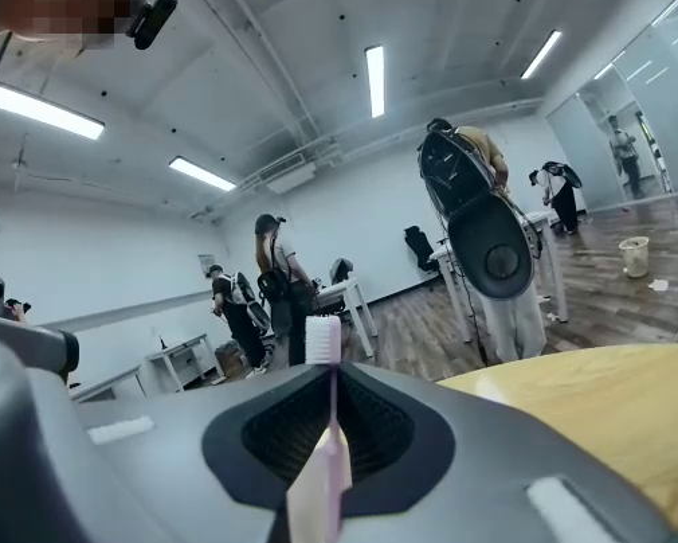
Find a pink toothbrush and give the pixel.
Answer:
[332, 483]

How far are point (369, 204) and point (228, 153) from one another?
2.660 meters

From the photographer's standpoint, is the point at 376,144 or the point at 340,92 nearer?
the point at 340,92

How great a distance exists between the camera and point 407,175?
3524 millimetres

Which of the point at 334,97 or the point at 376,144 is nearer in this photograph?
the point at 334,97

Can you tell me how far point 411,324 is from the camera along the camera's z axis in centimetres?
223.8

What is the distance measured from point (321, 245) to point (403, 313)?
81.70 inches

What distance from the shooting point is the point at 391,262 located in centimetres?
373.4

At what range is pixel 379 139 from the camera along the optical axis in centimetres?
321.4

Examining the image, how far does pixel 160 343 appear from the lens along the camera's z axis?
7.334ft

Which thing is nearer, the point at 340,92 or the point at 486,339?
the point at 486,339

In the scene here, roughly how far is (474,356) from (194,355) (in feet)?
11.720

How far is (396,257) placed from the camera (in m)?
3.706

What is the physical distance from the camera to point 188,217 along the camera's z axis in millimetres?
3556

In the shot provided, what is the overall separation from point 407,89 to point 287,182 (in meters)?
2.787

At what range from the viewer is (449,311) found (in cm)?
216.3

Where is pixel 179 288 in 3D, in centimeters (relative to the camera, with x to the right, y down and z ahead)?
(-278.3, 30.1, 300.5)

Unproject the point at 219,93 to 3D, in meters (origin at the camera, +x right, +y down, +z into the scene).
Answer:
(-1.456, -2.168, 1.773)
